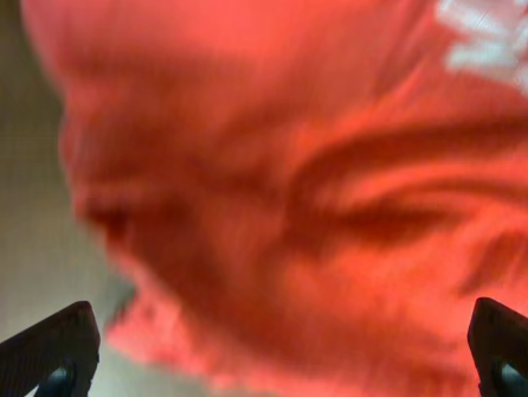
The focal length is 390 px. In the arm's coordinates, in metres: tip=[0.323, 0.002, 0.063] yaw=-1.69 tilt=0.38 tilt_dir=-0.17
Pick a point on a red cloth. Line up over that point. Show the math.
Red cloth: at (336, 179)
Going straight down, the gripper lands at: (278, 249)
Error right in the picture ≈ 0.024 m
Error up in the picture ≈ 0.031 m
Picture right, in the arm's axes = (cos(yaw), sin(yaw)) = (cos(-1.69), sin(-1.69)) = (-0.119, -0.993)
Picture up, in the arm's axes = (-sin(yaw), cos(yaw)) = (0.993, -0.119)
Move = error right × picture right + error up × picture up = 0.024 × (-0.119, -0.993) + 0.031 × (0.993, -0.119) = (0.028, -0.028) m
Target = tip + move = (0.323, 0.002) + (0.028, -0.028) = (0.351, -0.026) m
Distance to move = √(0.028² + (-0.028)²) = 0.040 m
Lined up already (within 0.02 m)? 0.040 ≥ 0.02, so no
